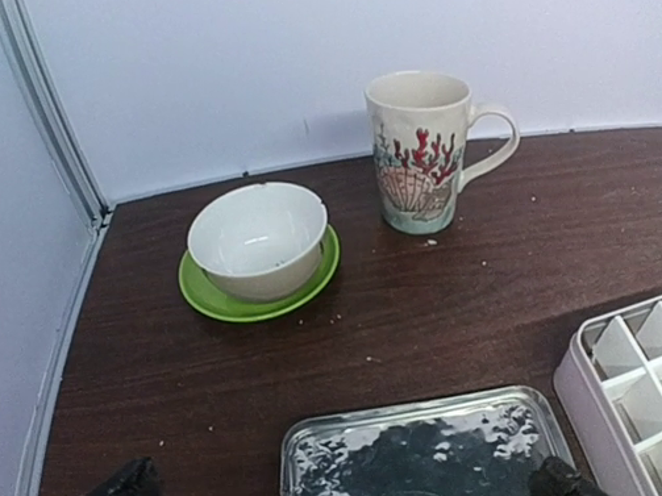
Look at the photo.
To centre the green saucer at x=203, y=295 in a zoomed-in view, which direction should the image itself be dragged, right or left?
a: left
b: right
b
Of the right or left border of the picture, which does the tray at x=653, y=376 sit nearer to?
a: left
b: right
b
To drag the tray at x=653, y=376 toward the centre of the photo, which way should it be pulled, right or left?
a: right
b: left
b
